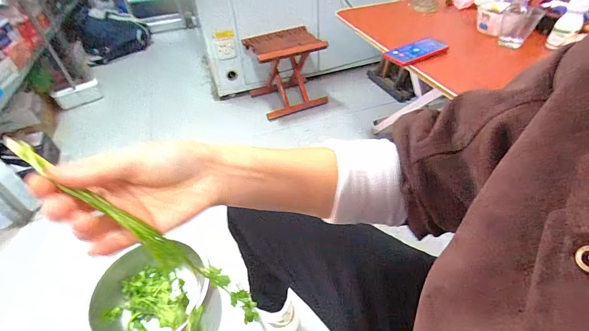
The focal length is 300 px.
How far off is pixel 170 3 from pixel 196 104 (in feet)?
4.049

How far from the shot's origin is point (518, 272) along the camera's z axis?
0.158m

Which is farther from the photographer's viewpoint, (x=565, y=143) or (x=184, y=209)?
(x=184, y=209)

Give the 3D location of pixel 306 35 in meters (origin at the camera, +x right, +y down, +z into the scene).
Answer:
(0.050, -0.560, 1.289)

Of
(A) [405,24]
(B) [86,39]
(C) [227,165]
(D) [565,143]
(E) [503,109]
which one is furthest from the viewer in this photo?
(B) [86,39]

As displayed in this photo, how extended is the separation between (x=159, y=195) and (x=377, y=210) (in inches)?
7.61

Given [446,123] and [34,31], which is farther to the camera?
[34,31]

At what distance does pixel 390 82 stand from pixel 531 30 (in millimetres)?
785

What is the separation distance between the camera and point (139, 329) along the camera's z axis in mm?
732

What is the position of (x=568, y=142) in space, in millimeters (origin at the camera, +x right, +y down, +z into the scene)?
(131, -11, 143)

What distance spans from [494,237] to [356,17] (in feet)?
3.326

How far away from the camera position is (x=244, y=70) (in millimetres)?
1409

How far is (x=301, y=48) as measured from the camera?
123.8 cm

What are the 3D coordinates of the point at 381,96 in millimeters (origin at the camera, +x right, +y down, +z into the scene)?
(463, -366, 1599)

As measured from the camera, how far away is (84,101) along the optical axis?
1.494 m

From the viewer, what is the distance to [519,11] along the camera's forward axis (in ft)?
2.586

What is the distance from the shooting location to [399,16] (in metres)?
1.047

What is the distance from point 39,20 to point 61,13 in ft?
0.814

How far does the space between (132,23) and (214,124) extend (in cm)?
121.3

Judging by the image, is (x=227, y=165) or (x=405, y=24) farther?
(x=405, y=24)

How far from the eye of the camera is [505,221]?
0.161 meters

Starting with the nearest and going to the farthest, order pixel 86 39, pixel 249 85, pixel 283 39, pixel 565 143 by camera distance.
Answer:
1. pixel 565 143
2. pixel 283 39
3. pixel 249 85
4. pixel 86 39

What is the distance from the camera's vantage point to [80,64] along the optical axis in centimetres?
185.4
